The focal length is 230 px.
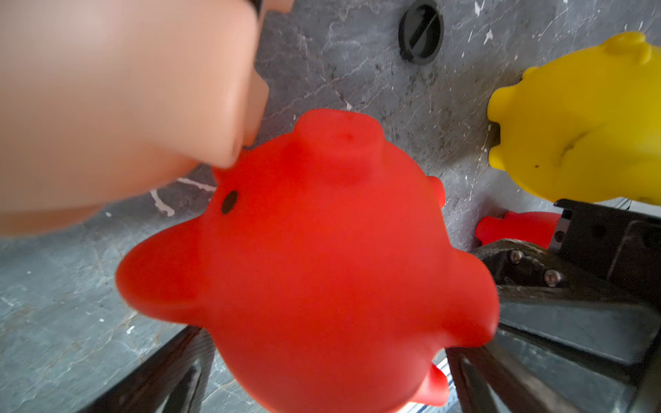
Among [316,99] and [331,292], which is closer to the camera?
[331,292]

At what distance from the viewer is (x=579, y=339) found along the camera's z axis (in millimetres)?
81

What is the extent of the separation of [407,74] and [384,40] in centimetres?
2.7

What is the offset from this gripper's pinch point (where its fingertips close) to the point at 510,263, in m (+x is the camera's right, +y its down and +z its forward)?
(0.094, -0.018, 0.025)

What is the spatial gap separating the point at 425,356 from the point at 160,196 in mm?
131

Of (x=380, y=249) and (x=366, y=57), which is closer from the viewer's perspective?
(x=380, y=249)

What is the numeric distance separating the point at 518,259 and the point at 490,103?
0.485 feet

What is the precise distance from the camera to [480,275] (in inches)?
2.75

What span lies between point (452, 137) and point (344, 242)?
0.180 meters

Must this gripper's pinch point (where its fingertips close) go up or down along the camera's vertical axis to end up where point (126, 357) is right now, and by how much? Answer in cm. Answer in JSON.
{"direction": "down", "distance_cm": 3.5}

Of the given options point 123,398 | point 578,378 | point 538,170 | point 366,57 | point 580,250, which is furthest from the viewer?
point 538,170

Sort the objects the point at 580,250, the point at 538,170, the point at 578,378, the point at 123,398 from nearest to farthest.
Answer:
1. the point at 123,398
2. the point at 578,378
3. the point at 580,250
4. the point at 538,170

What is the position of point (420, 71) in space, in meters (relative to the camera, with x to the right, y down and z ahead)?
(0.065, -0.084, 0.165)

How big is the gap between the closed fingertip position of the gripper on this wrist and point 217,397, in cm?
14.0

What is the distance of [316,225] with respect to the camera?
0.209 ft

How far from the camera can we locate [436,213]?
7.4cm

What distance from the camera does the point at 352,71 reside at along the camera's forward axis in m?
0.142

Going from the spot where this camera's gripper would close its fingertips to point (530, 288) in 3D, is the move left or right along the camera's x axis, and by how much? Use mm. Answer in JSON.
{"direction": "right", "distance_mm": 78}

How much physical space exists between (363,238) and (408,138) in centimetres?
13.5

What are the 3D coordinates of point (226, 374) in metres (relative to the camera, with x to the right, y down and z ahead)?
(-0.074, 0.120, 0.167)

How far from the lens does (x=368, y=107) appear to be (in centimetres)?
15.4

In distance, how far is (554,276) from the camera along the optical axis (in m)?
0.097

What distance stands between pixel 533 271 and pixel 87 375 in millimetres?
234

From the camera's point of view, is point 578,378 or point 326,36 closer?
point 578,378

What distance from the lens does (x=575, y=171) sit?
16.7 cm

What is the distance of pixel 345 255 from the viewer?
0.063m

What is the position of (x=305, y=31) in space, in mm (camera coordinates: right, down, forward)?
(-13, -83, 123)
